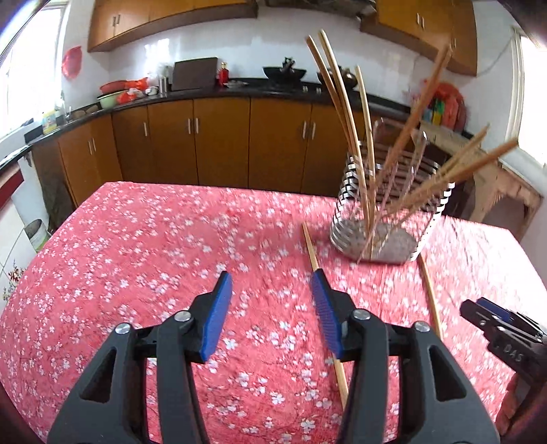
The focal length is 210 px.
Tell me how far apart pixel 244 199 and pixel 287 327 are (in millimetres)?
227

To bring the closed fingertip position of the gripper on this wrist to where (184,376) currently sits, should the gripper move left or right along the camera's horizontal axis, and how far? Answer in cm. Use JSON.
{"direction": "left", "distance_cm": 2.6}

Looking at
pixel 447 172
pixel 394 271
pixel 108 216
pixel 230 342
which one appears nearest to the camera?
pixel 230 342

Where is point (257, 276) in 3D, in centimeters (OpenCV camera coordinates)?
(-1.7, 6.1, 23.1)

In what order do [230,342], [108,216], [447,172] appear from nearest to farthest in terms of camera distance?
[230,342], [447,172], [108,216]

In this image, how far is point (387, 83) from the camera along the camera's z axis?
1.397 metres

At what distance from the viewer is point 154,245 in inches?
9.88

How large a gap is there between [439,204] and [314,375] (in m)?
0.243

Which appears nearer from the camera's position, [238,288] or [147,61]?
[238,288]

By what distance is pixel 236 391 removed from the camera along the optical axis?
0.421 ft

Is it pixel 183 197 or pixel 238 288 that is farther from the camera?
pixel 183 197

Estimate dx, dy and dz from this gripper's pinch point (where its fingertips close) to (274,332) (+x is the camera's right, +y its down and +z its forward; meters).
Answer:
(0.002, 0.068, 0.047)

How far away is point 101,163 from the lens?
3.842ft

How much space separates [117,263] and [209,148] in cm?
128.5

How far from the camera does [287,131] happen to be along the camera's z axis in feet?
4.134

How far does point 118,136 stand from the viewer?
4.152 ft

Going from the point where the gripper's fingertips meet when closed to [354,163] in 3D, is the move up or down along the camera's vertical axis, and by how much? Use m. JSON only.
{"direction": "up", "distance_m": 0.098}

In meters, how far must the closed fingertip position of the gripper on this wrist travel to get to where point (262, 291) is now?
0.093

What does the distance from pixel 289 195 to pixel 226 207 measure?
0.114 meters

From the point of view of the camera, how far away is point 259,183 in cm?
150.8

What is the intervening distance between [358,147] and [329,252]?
138 mm

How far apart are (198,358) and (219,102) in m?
1.390

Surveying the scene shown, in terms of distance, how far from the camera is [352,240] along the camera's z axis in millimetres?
273

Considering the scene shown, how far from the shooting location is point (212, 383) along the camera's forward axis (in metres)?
0.131

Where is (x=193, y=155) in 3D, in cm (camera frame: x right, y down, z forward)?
(-56.8, -47.2, 138.2)

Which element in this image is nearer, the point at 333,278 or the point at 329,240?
the point at 333,278

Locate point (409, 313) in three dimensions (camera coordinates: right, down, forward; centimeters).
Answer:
(16.0, 10.7, 19.1)
